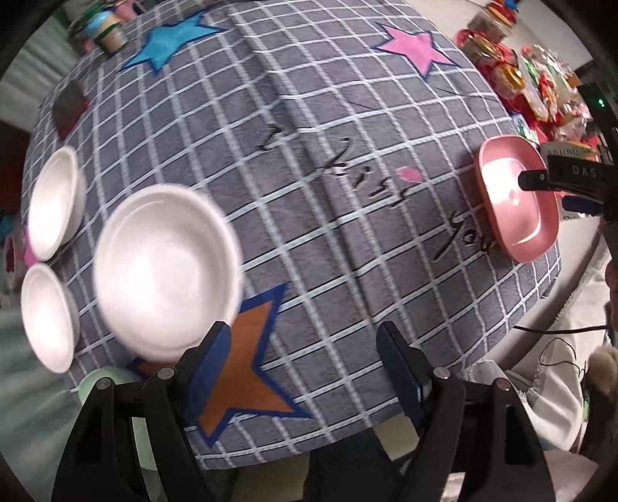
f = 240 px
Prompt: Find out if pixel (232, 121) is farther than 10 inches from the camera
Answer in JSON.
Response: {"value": false}

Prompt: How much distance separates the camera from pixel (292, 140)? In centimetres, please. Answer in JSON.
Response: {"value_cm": 19.2}

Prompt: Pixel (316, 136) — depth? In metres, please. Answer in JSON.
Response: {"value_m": 0.192}

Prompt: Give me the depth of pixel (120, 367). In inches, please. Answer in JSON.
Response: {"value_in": 7.6}

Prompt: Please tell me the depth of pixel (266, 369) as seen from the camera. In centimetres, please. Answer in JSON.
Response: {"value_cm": 19.7}

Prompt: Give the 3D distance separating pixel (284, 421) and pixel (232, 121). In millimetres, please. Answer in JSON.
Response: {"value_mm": 298}

